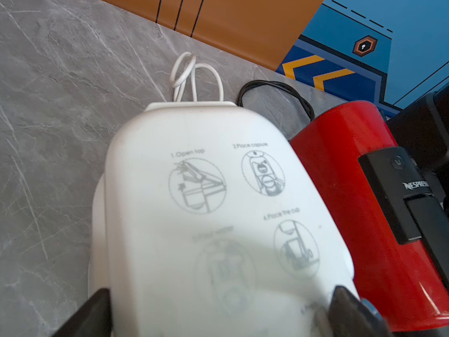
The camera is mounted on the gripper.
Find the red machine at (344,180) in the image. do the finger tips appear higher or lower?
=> Lower.
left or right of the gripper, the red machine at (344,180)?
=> Right.
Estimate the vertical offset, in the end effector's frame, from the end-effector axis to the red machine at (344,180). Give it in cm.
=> Down 4.2 centimeters.
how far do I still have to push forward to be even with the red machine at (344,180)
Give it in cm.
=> 14.0 centimeters.
